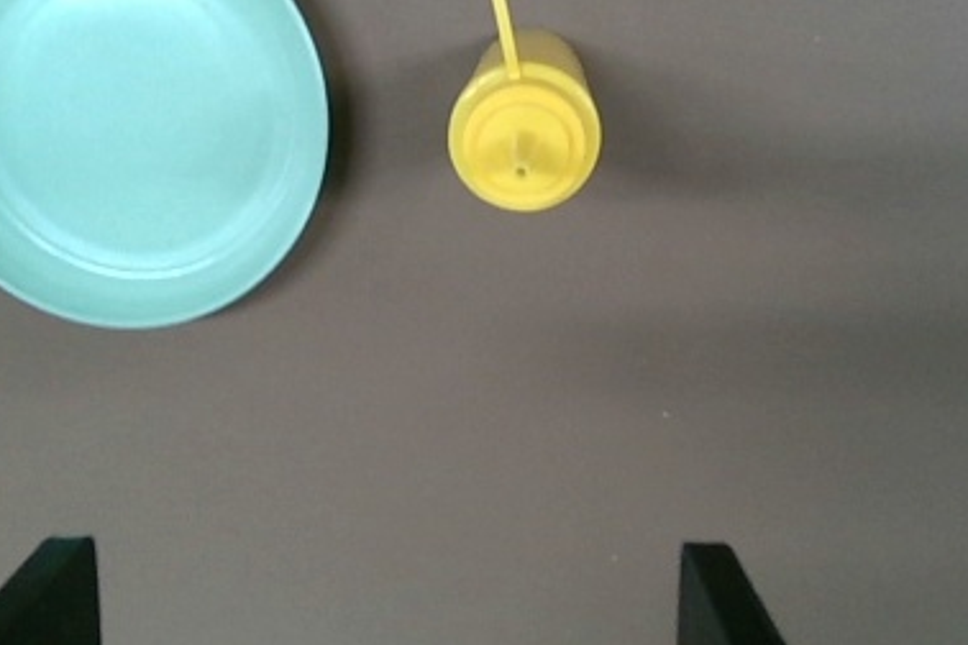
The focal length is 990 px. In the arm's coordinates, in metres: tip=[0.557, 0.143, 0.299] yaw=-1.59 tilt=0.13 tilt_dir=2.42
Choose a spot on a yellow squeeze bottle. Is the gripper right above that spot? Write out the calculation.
Yellow squeeze bottle: at (523, 129)
Spot straight below the gripper: (489, 195)
Gap right in the image ≈ 0.017 m
Gap up in the image ≈ 0.051 m
Image right, in the arm's axes = (cos(yaw), sin(yaw)) = (cos(-1.59), sin(-1.59)) = (-0.019, -1.000)
Image up, in the arm's axes = (-sin(yaw), cos(yaw)) = (1.000, -0.019)
Move = gap right · image right + gap up · image up = 0.017 · (-0.019, -1.000) + 0.051 · (1.000, -0.019) = (0.051, -0.018) m
Goal = tip + move = (0.557, 0.143) + (0.051, -0.018) = (0.608, 0.125) m
Distance to move = √(0.051² + (-0.018)²) = 0.054 m
Lined up (within 0.02 m)? 0.054 ≥ 0.02, so no
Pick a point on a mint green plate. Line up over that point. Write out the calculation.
Mint green plate: at (108, 95)
Spot straight below the gripper: (489, 195)
Gap right in the image ≈ -0.175 m
Gap up in the image ≈ 0.047 m
Image right, in the arm's axes = (cos(yaw), sin(yaw)) = (cos(-1.59), sin(-1.59)) = (-0.019, -1.000)
Image up, in the arm's axes = (-sin(yaw), cos(yaw)) = (1.000, -0.019)
Move = gap right · image right + gap up · image up = -0.175 · (-0.019, -1.000) + 0.047 · (1.000, -0.019) = (0.050, 0.174) m
Goal = tip + move = (0.557, 0.143) + (0.050, 0.174) = (0.607, 0.317) m
Distance to move = √(0.050² + 0.174²) = 0.181 m
Lined up to begin with (within 0.02 m)? 0.181 ≥ 0.02, so no
